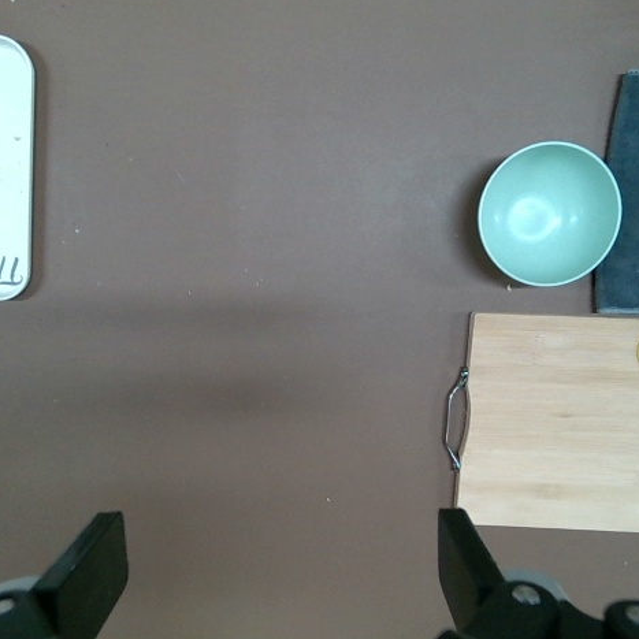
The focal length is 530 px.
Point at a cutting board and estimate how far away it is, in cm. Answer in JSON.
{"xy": [576, 442], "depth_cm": 56.9}
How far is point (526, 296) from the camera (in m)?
0.56
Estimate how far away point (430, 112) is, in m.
0.53
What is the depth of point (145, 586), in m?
0.61
